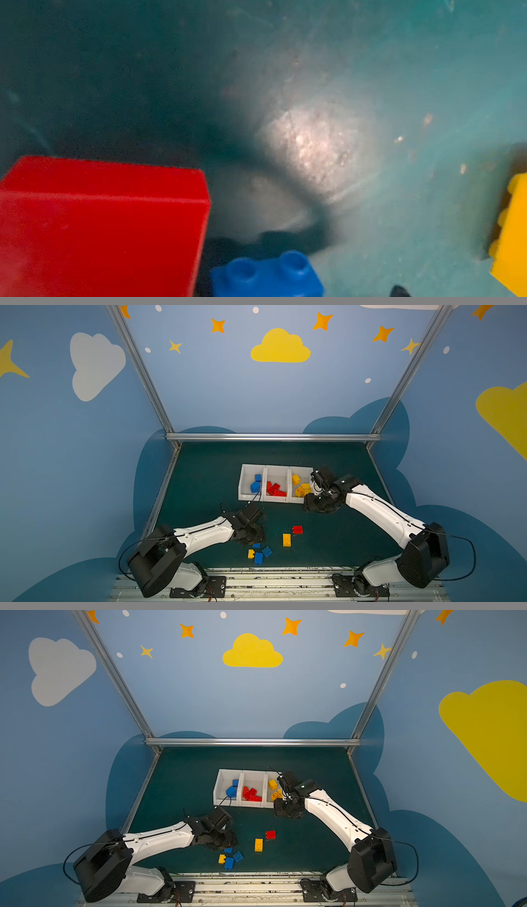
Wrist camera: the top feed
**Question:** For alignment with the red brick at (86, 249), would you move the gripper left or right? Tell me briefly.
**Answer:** Aligning the TCP with the red brick at (86, 249) requires a shift to the left.

